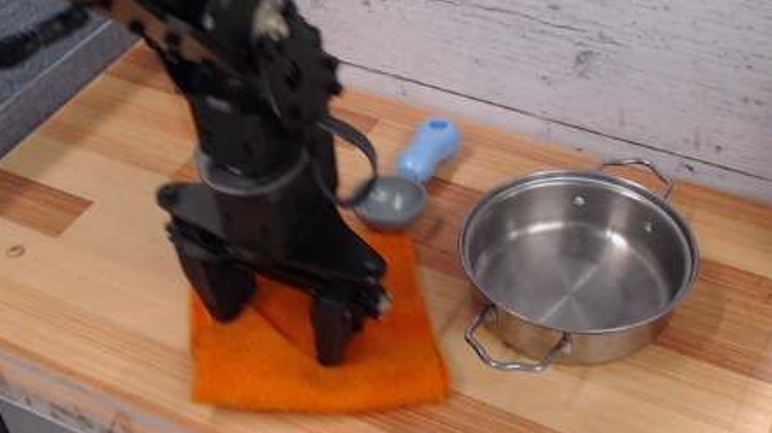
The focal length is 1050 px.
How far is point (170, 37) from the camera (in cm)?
28.9
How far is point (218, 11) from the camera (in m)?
0.286
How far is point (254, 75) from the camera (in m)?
0.318
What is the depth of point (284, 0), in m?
0.315
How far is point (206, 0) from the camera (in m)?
0.279
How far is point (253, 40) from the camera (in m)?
0.306
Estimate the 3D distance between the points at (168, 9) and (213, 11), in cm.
1.3
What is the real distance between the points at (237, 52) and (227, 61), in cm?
0.4
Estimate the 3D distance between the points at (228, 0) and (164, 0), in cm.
2.2
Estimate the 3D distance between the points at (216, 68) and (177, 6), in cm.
2.8
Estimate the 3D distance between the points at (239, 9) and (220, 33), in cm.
1.0
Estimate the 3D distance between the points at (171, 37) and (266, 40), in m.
0.033
